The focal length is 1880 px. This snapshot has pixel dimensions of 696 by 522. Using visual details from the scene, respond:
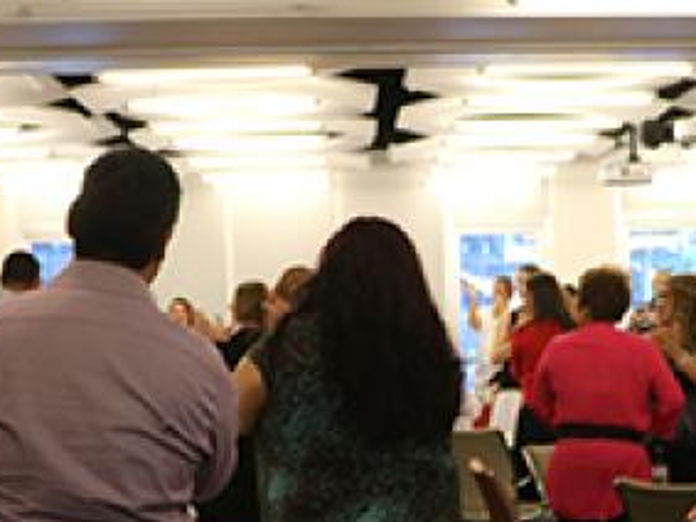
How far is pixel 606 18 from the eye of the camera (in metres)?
10.3

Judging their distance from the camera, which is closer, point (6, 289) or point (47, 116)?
point (6, 289)

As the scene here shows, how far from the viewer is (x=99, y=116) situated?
16205mm

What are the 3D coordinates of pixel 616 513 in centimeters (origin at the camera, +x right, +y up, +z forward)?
(108, -101, 750)

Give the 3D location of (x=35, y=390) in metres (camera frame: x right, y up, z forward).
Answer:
(-0.50, -0.21, 3.07)

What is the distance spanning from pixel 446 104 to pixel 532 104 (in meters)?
0.84

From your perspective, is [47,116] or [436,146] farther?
[436,146]

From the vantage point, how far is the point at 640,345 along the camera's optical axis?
23.8ft

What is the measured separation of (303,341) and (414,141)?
15198 mm

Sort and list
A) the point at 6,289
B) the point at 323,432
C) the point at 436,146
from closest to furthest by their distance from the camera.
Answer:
1. the point at 323,432
2. the point at 6,289
3. the point at 436,146

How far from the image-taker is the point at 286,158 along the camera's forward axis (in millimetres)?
19142

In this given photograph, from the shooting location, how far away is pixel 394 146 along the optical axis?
754 inches

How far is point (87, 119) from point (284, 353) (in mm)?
12712

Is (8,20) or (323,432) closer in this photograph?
(323,432)

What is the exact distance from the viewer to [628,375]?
724 cm

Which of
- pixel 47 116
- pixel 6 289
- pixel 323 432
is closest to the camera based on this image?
pixel 323 432

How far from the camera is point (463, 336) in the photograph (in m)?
22.1

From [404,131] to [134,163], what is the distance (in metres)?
15.1

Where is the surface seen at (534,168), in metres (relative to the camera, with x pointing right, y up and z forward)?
(2.10, 1.04, 21.09)

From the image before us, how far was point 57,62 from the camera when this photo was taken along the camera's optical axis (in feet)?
37.0

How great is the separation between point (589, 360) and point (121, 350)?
4.38 m

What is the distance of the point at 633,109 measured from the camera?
15.8 meters

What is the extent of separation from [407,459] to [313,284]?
0.40m
